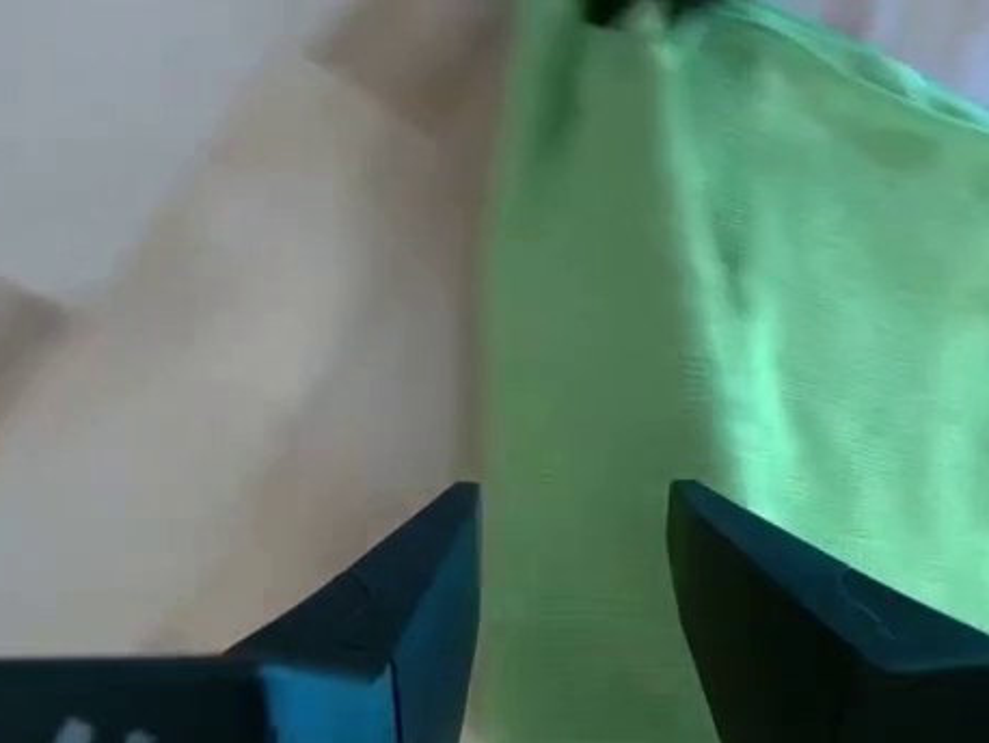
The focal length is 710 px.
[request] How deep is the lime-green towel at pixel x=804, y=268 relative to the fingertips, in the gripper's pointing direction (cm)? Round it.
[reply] ~9 cm.
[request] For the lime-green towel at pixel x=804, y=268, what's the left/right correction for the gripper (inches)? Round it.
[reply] 3 in right.
